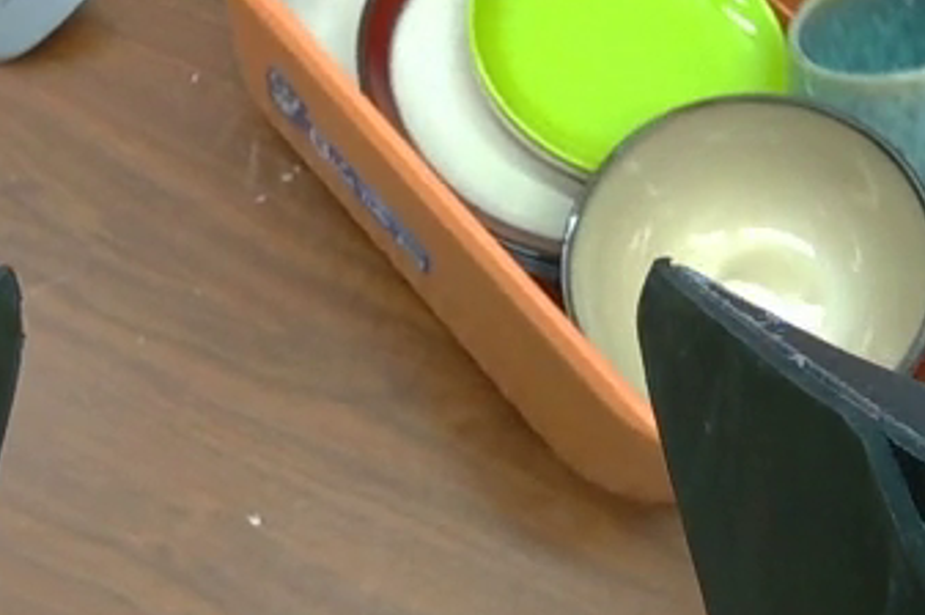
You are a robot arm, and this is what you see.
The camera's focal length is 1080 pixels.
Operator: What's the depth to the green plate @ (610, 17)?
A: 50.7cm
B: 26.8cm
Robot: A: 50.7cm
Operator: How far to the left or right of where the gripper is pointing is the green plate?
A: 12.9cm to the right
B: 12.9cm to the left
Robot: A: 12.9cm to the right
